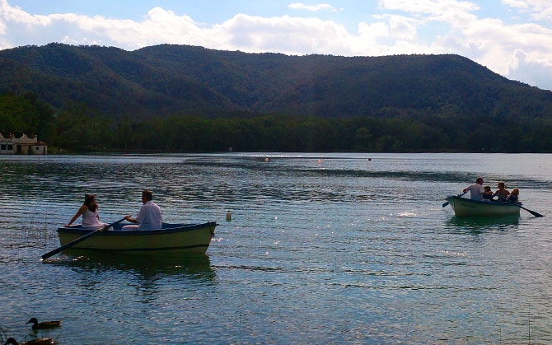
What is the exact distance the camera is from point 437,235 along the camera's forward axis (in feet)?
90.8

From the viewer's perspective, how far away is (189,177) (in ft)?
225

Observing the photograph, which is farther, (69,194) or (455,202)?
(69,194)

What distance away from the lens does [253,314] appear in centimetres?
1460

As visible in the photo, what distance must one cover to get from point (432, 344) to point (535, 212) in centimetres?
2582

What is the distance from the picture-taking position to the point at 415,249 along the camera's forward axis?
23697 mm

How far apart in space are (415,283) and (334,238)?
342 inches

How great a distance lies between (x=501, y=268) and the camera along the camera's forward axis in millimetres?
20360

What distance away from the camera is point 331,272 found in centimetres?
1924

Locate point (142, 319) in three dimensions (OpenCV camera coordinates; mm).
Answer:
(-2967, 3292, 14097)

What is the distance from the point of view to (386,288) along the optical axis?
56.0ft

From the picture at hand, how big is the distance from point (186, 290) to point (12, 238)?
445 inches

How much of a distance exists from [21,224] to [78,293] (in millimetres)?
14121

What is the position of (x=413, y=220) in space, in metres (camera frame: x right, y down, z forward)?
(7.25, 2.53, 33.11)

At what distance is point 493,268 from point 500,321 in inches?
256

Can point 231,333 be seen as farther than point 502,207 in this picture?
No

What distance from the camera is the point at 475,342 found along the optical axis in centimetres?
1278

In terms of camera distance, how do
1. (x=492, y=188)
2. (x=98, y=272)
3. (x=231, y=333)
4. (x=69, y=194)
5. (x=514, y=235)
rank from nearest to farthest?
1. (x=231, y=333)
2. (x=98, y=272)
3. (x=514, y=235)
4. (x=69, y=194)
5. (x=492, y=188)

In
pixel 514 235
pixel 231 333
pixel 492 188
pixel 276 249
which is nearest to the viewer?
pixel 231 333

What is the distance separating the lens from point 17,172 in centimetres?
7156

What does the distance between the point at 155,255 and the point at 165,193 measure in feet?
85.6

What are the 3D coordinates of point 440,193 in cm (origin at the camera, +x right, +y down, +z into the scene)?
(1345, 176, 5122)

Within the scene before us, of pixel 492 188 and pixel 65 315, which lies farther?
pixel 492 188
